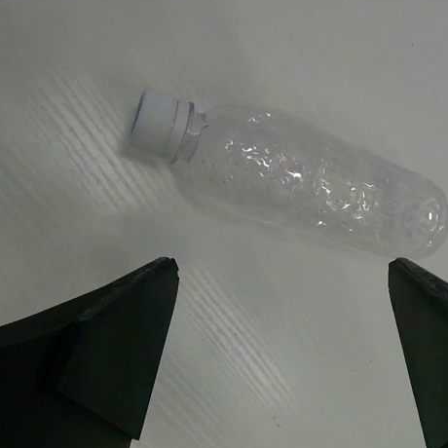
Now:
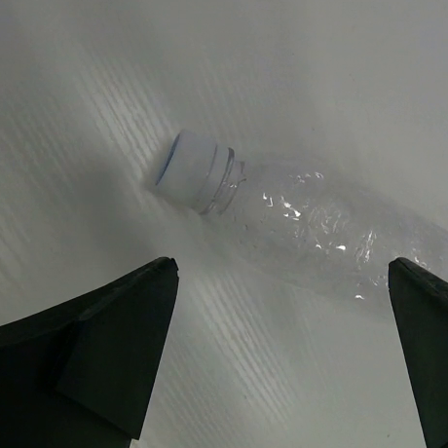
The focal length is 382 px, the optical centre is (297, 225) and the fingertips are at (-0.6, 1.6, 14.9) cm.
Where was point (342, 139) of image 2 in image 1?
[290, 92]
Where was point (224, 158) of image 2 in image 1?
[185, 110]
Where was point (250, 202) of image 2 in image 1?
[214, 146]
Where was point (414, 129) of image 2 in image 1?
[353, 79]
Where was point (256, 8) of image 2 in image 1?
out of view
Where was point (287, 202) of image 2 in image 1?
[247, 144]
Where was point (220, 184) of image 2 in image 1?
[185, 132]
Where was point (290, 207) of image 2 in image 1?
[250, 149]
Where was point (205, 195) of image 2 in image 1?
[172, 143]
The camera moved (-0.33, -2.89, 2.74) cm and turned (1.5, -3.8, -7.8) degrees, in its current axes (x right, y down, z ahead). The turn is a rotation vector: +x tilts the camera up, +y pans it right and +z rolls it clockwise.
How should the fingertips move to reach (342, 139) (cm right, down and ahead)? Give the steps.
Same point in image 1: (290, 92)
Lens distortion: small
Without the rotation = (290, 92) rotated by (-1.5, 3.8, 7.8) degrees = (333, 105)
Disparity in y = 105 - 139 = -34 px
Pixels from centre = 105 - 225 = -120 px
Depth = (focal length · move down - pixels from centre · move ahead) / disparity = (382 · (-2.89) - (-120) · 2.74) / (-34) = (-1103.98 - (-328.8)) / (-34) = -775.18 / (-34) = 22.8 cm
Right of the camera = (x - centre x) · depth / focal length = (342 - 297) · 22.8 / 382 = 2.7 cm
Down from the camera = (y - centre y) · depth / focal length = (139 - 225) · 22.8 / 382 = -5.1 cm
Offset = (right, down, depth) - fingertips = (2.7, -5.1, 22.8) - (-0.6, 1.6, 14.9) = (3.3, -6.7, 7.9) cm
Between the fingers? no
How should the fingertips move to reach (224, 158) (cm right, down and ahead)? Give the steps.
Same point in image 1: (185, 110)
Lens distortion: small
Without the rotation = (185, 110) rotated by (-1.5, 3.8, 7.8) degrees = (228, 110)
Disparity in y = 110 - 158 = -48 px
Pixels from centre = 110 - 225 = -115 px
Depth = (focal length · move down - pixels from centre · move ahead) / disparity = (382 · (-2.89) - (-115) · 2.74) / (-48) = (-1103.98 - (-315.1)) / (-48) = -788.88 / (-48) = 16.4 cm
Right of the camera = (x - centre x) · depth / focal length = (224 - 297) · 16.4 / 382 = -3.1 cm
Down from the camera = (y - centre y) · depth / focal length = (158 - 225) · 16.4 / 382 = -2.9 cm
Offset = (right, down, depth) - fingertips = (-3.1, -2.9, 16.4) - (-0.6, 1.6, 14.9) = (-2.5, -4.5, 1.5) cm
Between the fingers? no
